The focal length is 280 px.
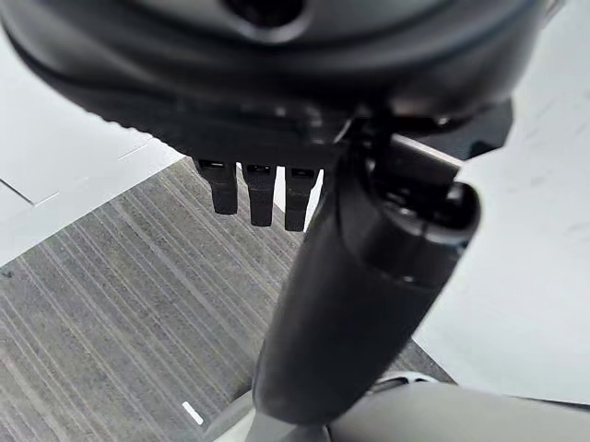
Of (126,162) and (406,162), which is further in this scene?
(126,162)

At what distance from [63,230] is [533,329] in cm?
86.4

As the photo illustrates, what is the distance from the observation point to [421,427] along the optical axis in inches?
3.60

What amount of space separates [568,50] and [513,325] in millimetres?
373

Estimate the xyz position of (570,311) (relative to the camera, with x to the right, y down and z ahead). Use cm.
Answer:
(30.8, 9.4, 32.2)

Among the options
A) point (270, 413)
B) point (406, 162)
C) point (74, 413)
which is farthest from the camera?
point (74, 413)

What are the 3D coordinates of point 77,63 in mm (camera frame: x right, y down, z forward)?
(-41, -30, 50)

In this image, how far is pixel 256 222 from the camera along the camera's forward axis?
16.1 cm

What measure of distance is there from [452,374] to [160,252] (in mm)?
713

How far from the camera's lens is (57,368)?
1.647 feet

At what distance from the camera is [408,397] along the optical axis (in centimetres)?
10.8

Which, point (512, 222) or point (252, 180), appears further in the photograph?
point (512, 222)

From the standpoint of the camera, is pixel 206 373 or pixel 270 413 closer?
pixel 270 413

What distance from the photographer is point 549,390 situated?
45.7 cm

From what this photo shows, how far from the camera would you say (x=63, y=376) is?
0.499 meters

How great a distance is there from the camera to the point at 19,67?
357mm

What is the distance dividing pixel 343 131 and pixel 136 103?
0.138 feet

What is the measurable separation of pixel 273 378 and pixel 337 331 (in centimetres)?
2.8

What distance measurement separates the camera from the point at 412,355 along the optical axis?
65.0cm

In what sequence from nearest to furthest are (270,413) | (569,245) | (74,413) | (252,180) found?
(270,413), (252,180), (569,245), (74,413)

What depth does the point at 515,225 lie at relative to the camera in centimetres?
29.7

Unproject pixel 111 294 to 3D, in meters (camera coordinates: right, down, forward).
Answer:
(-0.389, 0.127, 0.563)

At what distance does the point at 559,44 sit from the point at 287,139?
0.231 m
